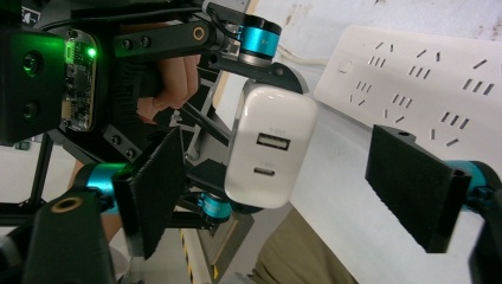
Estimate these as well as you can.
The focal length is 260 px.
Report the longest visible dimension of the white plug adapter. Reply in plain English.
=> Looks like 4.6cm.
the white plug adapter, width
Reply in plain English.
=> Just about 2.7cm.
